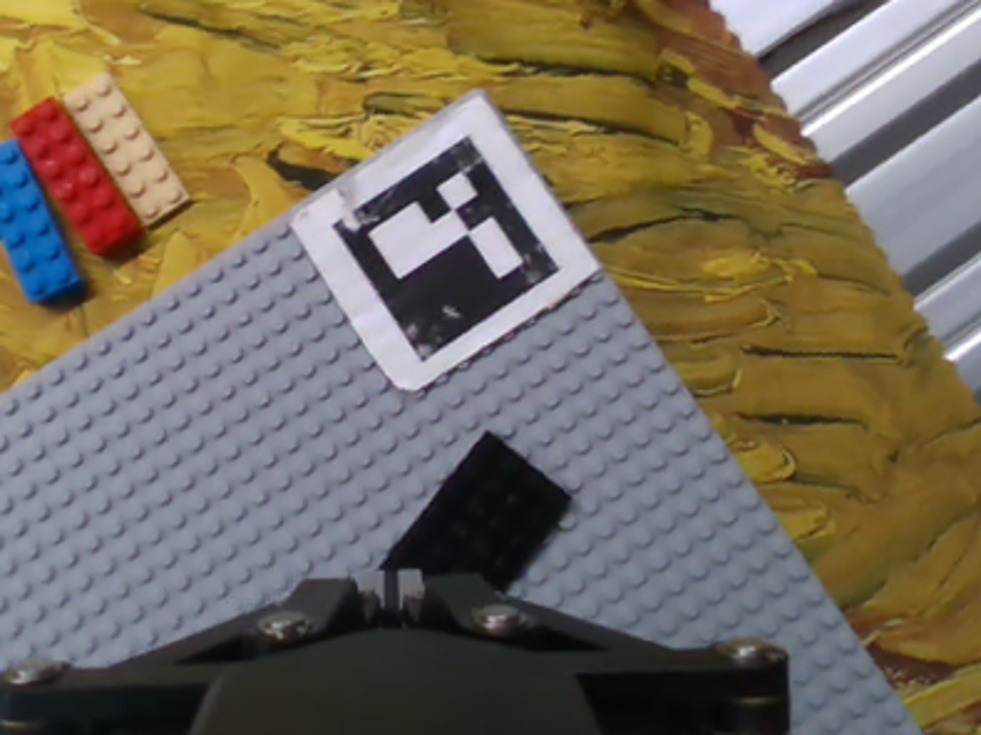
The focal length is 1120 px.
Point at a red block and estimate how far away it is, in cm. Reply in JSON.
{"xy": [70, 172], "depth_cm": 33.4}
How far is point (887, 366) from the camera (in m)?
0.33
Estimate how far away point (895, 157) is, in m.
0.34
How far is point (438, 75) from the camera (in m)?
0.34
